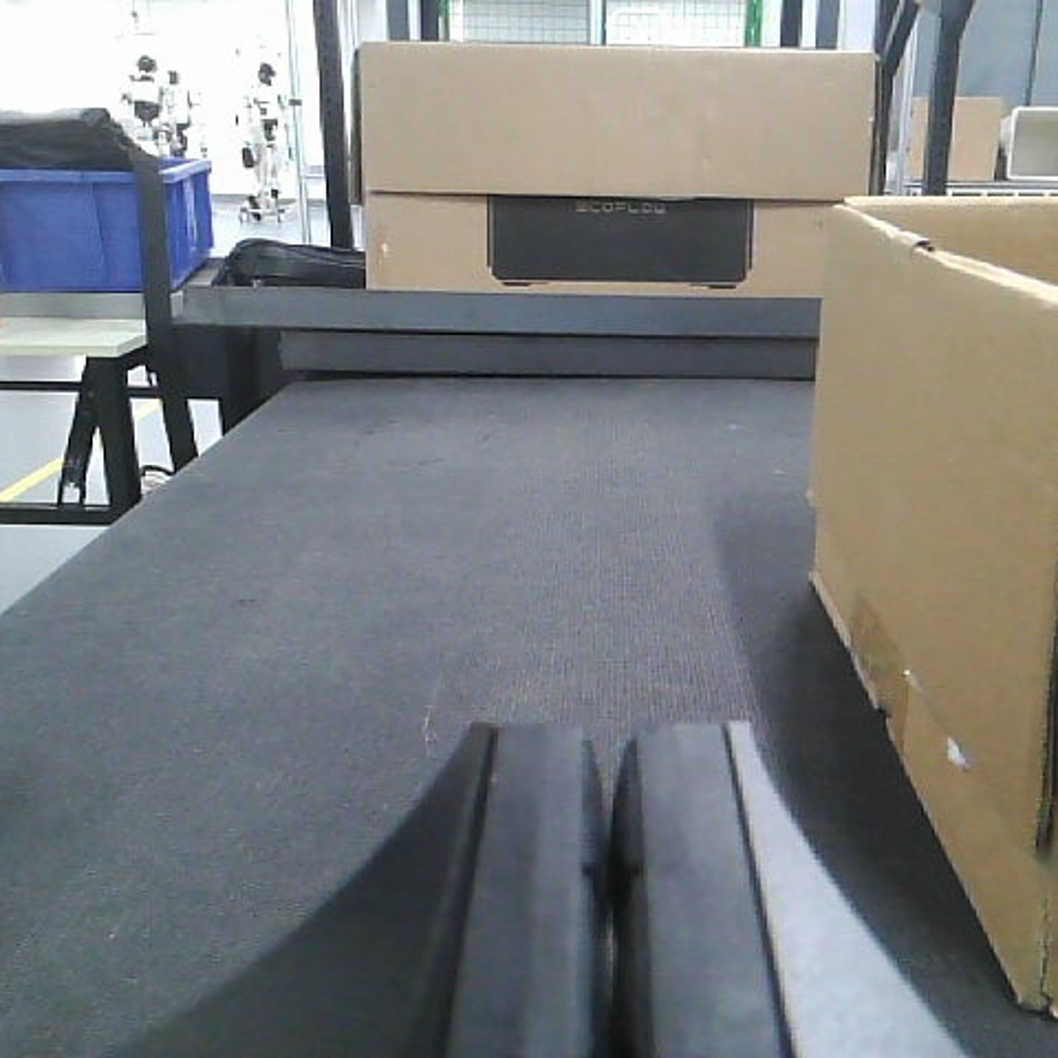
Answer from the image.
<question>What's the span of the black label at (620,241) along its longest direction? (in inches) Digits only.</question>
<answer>9.5</answer>
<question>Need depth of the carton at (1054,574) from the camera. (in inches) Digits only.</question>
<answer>10.4</answer>
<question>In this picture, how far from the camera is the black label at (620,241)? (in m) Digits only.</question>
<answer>1.019</answer>
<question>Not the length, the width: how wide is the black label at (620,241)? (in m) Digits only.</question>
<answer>0.074</answer>
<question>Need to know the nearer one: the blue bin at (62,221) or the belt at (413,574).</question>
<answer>belt</answer>
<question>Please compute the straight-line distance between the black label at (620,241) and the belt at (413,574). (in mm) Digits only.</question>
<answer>521</answer>
